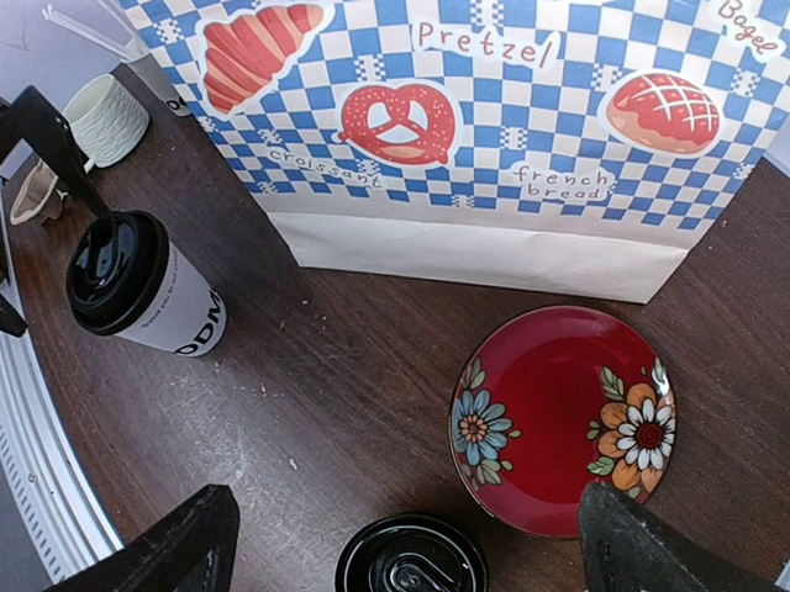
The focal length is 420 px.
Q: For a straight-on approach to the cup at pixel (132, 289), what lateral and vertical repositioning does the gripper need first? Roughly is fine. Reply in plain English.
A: Aiming the tool tip at the cup at pixel (132, 289) without moving forward requires 164 millimetres left and 2 millimetres up.
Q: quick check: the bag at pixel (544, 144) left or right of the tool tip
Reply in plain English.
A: Relative to my fingers, the bag is on my right.
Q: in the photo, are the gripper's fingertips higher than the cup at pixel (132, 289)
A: No.
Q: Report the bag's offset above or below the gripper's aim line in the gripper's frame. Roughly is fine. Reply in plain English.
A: In the gripper's own frame, the bag's up/down displacement from the approach line is 79 millimetres up.
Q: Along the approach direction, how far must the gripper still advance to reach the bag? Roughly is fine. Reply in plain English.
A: In the gripper's forward direction, the gap from the tips to the bag measures 119 millimetres.
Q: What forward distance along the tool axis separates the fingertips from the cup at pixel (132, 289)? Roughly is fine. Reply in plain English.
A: The along-axis distance from the fingertips to the cup at pixel (132, 289) works out to 137 millimetres.
